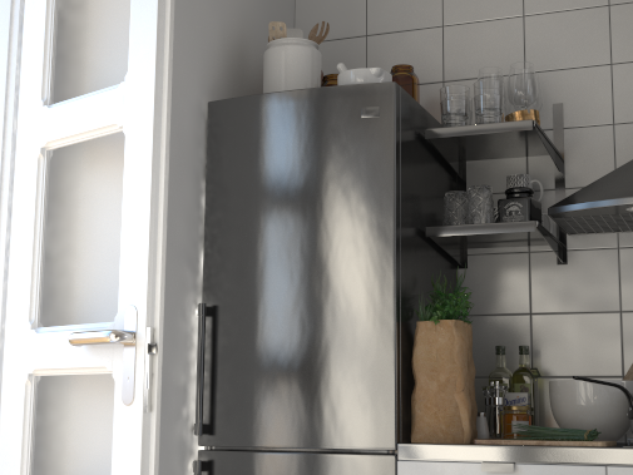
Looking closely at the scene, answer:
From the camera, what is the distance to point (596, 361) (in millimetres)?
3338

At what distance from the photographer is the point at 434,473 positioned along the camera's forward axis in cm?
280

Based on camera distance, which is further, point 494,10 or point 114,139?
point 494,10

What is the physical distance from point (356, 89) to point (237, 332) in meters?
0.74

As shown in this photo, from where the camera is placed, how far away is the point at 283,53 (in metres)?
3.27

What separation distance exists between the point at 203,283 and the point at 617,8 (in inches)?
61.4

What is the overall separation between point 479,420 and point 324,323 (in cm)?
56

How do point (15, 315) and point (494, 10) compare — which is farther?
point (494, 10)

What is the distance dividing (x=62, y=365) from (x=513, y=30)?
6.08ft

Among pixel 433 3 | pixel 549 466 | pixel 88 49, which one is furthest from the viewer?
pixel 433 3

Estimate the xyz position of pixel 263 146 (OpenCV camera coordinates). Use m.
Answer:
(-0.15, -0.26, 3.10)

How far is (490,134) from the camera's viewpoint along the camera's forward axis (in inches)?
128

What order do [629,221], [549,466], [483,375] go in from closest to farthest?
[549,466] < [629,221] < [483,375]

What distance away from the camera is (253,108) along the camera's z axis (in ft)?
10.3

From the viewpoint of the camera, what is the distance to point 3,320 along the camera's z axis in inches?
112

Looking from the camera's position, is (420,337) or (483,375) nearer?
(420,337)

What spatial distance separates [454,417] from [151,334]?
34.8 inches

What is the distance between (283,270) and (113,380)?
1.84 ft

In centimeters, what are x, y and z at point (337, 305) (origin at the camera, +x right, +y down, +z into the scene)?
(6, 18, 295)

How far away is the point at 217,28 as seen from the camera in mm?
3323

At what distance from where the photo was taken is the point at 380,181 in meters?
2.97

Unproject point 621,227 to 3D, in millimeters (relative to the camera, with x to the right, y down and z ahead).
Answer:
(897, -30, 3286)

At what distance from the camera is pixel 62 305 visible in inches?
112
